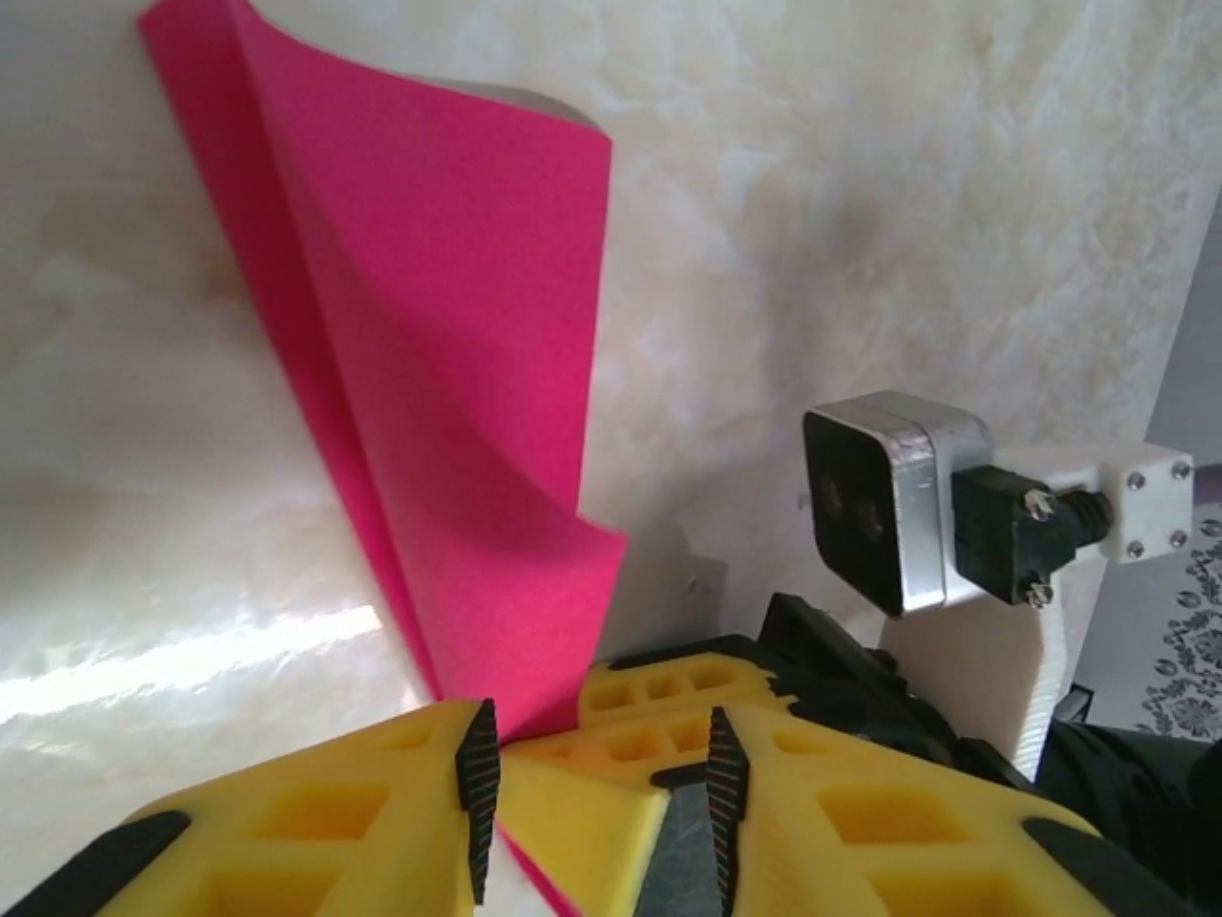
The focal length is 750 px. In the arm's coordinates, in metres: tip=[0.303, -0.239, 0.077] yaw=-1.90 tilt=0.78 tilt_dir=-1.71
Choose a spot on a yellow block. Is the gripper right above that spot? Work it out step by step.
Yellow block: pixel (571, 810)
Going straight down, the gripper lands at: (369, 575)
Gap right in the picture ≈ 0.022 m
Gap up in the picture ≈ -0.049 m
Picture right, in the arm's axes = (cos(yaw), sin(yaw)) = (cos(-1.90), sin(-1.90)) = (-0.323, -0.946)
Picture up, in the arm's axes = (-sin(yaw), cos(yaw)) = (0.946, -0.323)
Move = gap right · picture right + gap up · picture up = 0.022 · (-0.323, -0.946) + (-0.049) · (0.946, -0.323) = (-0.053, -0.005) m
New position = tip + move = (0.303, -0.239) + (-0.053, -0.005) = (0.250, -0.244) m
Distance to move = √((-0.053)² + (-0.005)²) = 0.053 m
Lined up (within 0.02 m)? 0.053 ≥ 0.02, so no
